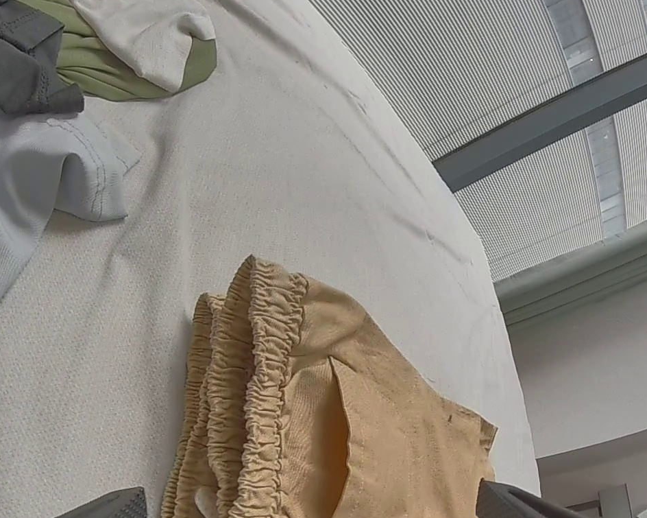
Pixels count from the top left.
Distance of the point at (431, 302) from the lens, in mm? 521 millimeters
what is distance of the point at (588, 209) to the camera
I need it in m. 1.571 meters
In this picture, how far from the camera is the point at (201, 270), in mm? 201 millimeters
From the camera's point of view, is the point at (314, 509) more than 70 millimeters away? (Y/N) Y
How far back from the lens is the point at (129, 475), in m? 0.116 meters
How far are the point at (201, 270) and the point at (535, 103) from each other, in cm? 156.3 centimeters
